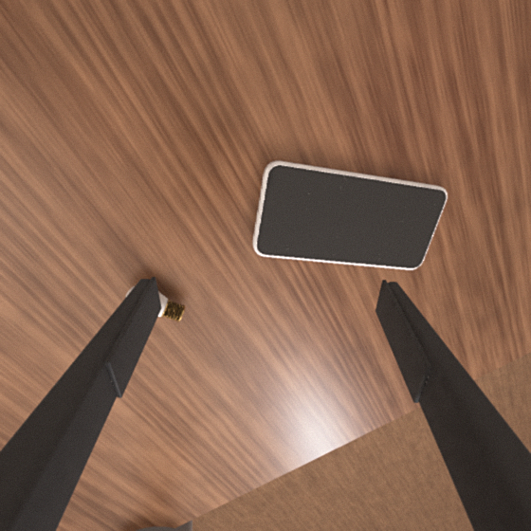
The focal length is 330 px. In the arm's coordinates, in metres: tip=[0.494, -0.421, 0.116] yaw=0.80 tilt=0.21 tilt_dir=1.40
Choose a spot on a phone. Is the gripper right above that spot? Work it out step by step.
Phone: pixel (345, 216)
Where the gripper would land: (237, 205)
Gap right in the picture: about 0.078 m
Gap up in the picture: about -0.010 m
Picture right, in the arm's axes = (cos(yaw), sin(yaw)) = (cos(0.80), sin(0.80)) = (0.697, 0.717)
Picture up, in the arm's axes = (-sin(yaw), cos(yaw)) = (-0.717, 0.697)
Move = gap right * picture right + gap up * picture up = 0.078 * (0.697, 0.717) + (-0.010) * (-0.717, 0.697) = (0.062, 0.049) m
New position = tip + move = (0.494, -0.421) + (0.062, 0.049) = (0.556, -0.372) m
Distance to move = sqrt(0.062^2 + 0.049^2) = 0.079 m
Lined up (within 0.02 m)? 0.079 >= 0.02, so no
